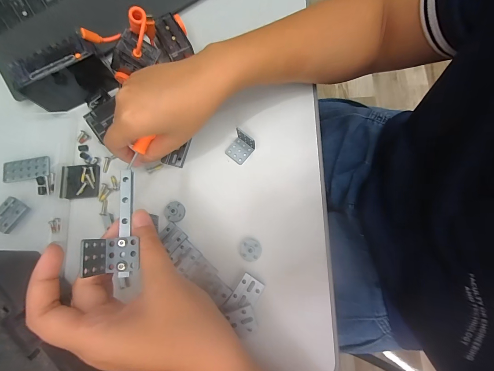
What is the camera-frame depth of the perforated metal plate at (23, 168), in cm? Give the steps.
Opposite edges: (2, 173), (50, 165)
Physical span parallel to the image plane: about 5.4 cm
Apparent span = sqrt((50 - 2)^2 + (173 - 165)^2) = 49 px
Focal length: about 250 px
Distance from the camera = focal length * physical span / apparent span = 250 * 5.4 / 49 = 27.6 cm
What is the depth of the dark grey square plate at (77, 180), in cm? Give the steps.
Opposite edges: (60, 181), (99, 181)
Physical span parallel to the image plane: about 4.3 cm
Apparent span = 99 - 60 = 39 px
Distance from the camera = focal length * physical span / apparent span = 250 * 4.3 / 39 = 27.6 cm
